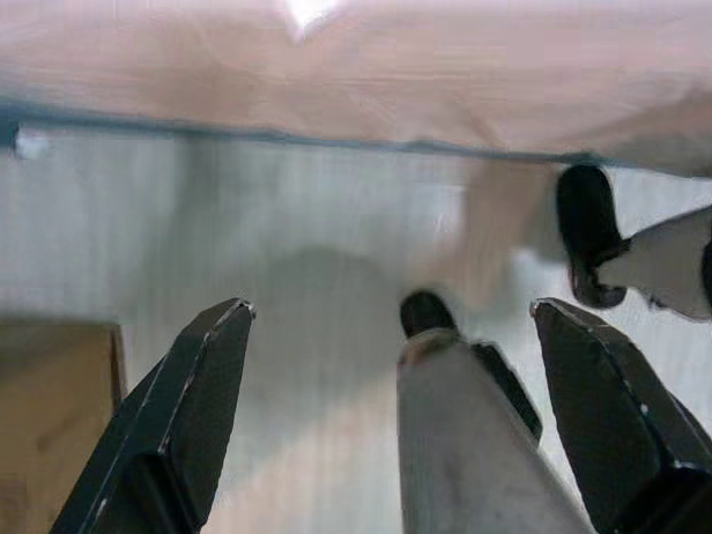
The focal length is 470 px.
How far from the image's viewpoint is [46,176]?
2.058 feet

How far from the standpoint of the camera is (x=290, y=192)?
2.021ft

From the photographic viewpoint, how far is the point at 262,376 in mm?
650

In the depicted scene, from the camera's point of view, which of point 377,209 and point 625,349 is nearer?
point 625,349

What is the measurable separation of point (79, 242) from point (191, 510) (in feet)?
2.187

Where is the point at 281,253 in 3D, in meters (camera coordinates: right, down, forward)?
(-0.099, -0.018, 0.628)

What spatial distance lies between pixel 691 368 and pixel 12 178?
0.931m

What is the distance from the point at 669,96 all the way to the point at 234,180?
0.494 metres

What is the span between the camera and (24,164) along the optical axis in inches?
24.63

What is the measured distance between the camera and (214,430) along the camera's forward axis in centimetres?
8.4

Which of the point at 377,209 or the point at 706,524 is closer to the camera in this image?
the point at 706,524

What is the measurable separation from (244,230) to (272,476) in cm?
34.9

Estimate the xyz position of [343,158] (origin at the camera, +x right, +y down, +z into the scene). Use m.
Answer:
(-0.015, -0.139, 0.606)

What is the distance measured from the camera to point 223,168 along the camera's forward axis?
61.7 centimetres

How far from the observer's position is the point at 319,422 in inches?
25.73

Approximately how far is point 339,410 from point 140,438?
608 mm

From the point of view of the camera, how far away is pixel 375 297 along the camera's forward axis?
0.628 metres

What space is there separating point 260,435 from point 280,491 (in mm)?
89

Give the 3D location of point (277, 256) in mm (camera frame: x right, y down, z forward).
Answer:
(-103, -15, 629)

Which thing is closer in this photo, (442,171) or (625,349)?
(625,349)

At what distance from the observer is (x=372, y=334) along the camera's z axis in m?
0.635
